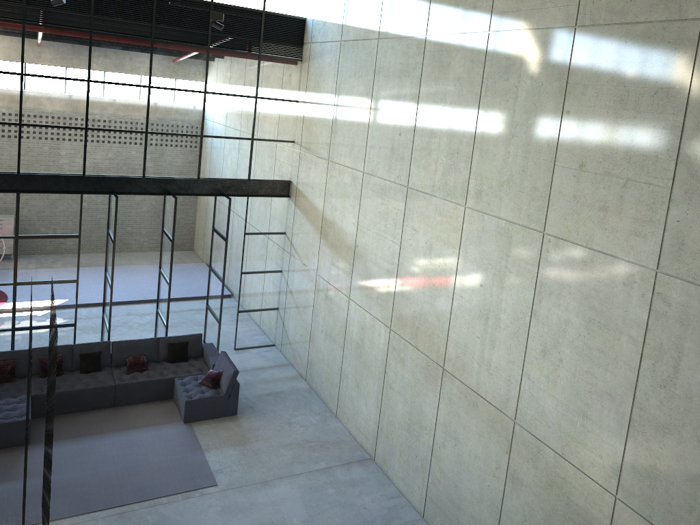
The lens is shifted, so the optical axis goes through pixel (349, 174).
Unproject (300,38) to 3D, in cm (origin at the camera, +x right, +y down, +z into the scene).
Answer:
(-106, -291, 1283)

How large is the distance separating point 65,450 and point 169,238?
13.6 feet

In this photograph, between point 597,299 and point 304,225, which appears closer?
point 597,299

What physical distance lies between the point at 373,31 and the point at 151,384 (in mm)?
7404

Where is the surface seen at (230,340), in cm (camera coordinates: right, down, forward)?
(-276, 381, 1378)

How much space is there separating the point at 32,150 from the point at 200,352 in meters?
4.94

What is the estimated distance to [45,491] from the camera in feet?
23.4

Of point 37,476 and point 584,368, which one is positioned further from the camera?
point 37,476

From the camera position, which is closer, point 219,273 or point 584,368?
point 584,368

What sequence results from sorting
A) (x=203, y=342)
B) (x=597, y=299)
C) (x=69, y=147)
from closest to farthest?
(x=597, y=299), (x=69, y=147), (x=203, y=342)

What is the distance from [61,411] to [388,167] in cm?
688

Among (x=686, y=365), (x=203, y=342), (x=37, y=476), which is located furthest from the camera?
(x=203, y=342)

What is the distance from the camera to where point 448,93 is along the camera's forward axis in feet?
27.5

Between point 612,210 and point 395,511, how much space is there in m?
5.59

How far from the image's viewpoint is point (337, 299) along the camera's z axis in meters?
11.1

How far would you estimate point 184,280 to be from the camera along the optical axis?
17.3 meters

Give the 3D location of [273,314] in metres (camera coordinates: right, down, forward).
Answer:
(-1.75, 3.18, 13.64)

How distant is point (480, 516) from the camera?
7.52m

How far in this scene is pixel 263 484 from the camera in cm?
895

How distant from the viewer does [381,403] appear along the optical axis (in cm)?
967

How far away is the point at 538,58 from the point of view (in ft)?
22.7

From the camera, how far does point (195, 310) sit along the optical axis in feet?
50.3

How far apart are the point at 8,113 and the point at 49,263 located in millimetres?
2856
